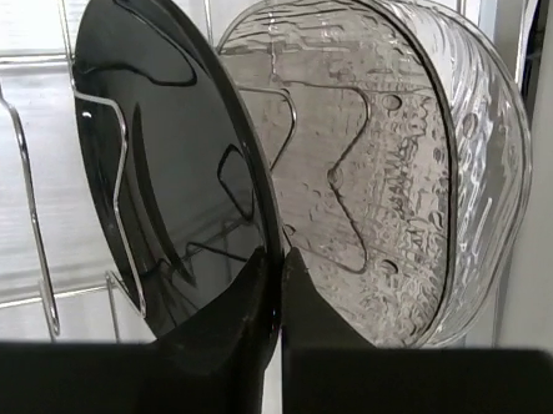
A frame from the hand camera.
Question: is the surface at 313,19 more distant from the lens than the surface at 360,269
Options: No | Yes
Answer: No

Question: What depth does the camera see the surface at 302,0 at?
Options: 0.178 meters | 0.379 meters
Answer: 0.178 meters

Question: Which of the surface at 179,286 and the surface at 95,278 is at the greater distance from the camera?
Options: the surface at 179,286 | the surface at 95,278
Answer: the surface at 95,278

